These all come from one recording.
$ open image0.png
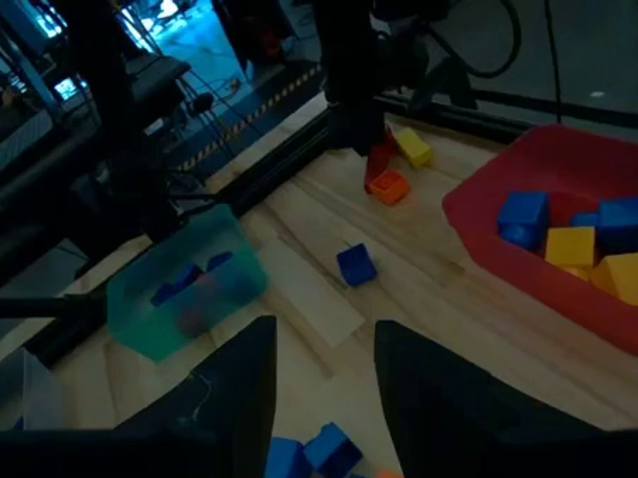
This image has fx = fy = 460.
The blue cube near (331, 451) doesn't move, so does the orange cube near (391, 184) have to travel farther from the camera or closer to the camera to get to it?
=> closer
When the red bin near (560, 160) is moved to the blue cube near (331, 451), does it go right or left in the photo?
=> left
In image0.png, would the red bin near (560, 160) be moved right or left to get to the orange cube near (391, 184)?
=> left
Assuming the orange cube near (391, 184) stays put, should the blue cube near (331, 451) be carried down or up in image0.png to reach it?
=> up
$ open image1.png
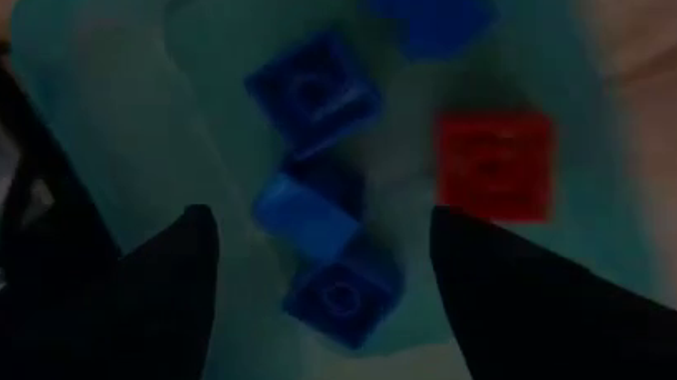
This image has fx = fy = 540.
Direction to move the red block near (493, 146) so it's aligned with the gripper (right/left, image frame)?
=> left
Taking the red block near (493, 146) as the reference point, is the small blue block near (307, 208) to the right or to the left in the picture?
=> left
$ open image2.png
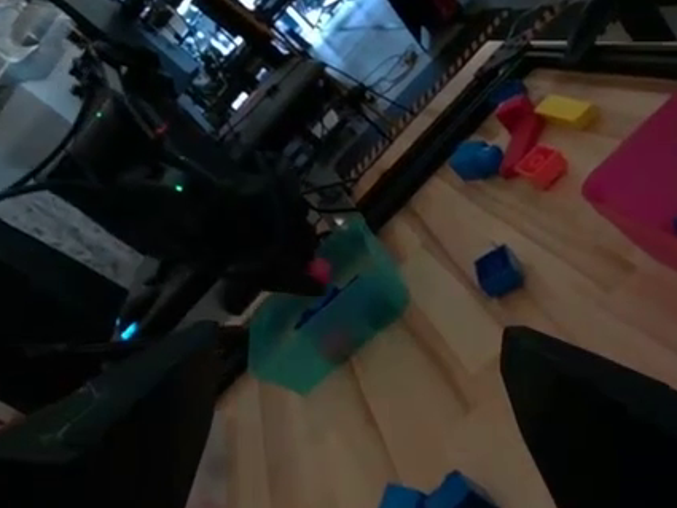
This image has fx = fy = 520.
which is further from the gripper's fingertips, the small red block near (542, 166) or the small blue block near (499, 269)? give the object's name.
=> the small red block
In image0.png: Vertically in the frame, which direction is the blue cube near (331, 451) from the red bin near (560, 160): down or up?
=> down
